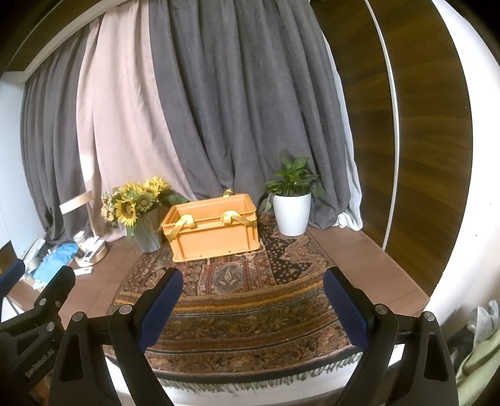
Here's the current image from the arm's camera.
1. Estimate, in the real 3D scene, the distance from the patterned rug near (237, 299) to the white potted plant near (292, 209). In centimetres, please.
About 34.7 centimetres apart.
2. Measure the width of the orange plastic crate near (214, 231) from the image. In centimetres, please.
It measures about 28.5 centimetres.
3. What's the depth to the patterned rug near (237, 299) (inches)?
Maybe 17.1 inches.
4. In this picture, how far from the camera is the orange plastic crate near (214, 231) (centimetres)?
The orange plastic crate near (214, 231) sits about 57.6 centimetres away.
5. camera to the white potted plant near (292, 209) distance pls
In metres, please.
About 0.637 metres from the camera.
